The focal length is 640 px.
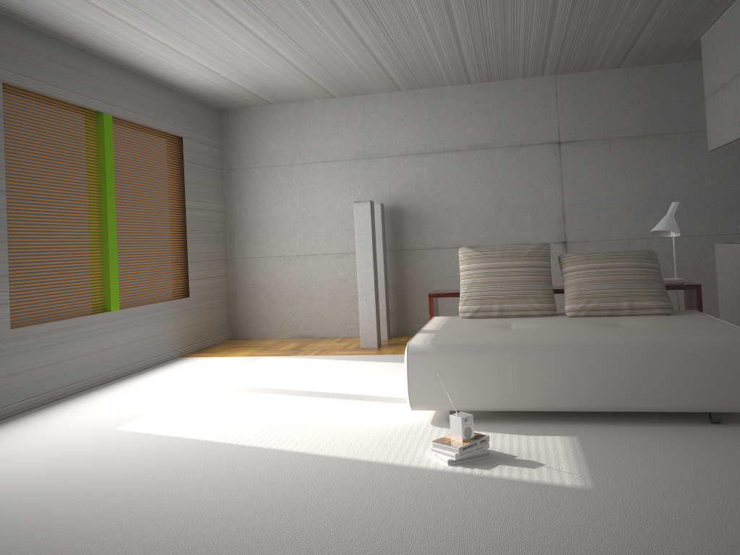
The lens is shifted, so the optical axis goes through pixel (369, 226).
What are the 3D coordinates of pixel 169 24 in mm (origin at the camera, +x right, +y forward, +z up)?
(-1710, 5448, 1724)

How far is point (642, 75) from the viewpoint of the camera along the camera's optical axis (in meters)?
7.61

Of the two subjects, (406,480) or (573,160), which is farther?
(573,160)

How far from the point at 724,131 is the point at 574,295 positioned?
2.48m

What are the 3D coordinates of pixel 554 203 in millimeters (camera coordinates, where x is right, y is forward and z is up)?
(2255, 7801, 280)

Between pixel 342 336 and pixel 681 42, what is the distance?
17.2ft

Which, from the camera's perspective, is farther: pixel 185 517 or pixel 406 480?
pixel 406 480

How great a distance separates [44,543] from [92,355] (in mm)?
3419

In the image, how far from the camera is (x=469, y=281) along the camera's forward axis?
17.9 ft

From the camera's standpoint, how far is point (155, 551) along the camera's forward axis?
2534 millimetres

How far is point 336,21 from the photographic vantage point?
5583 mm

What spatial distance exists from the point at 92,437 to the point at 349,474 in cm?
196

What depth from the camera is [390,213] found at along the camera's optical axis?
27.0 ft

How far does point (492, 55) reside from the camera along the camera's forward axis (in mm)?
6853

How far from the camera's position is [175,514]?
2883mm

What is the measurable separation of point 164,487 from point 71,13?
3.80 m

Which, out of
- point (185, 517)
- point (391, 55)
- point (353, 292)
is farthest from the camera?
point (353, 292)

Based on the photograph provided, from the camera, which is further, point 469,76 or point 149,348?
point 469,76

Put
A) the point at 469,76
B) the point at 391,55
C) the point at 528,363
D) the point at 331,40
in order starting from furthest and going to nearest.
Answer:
the point at 469,76, the point at 391,55, the point at 331,40, the point at 528,363

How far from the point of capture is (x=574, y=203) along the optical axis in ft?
25.4

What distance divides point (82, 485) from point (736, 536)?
3.03m

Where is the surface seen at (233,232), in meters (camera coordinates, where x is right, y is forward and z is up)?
(-1.87, 8.72, -0.08)

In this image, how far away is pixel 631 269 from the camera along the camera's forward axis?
5132 mm
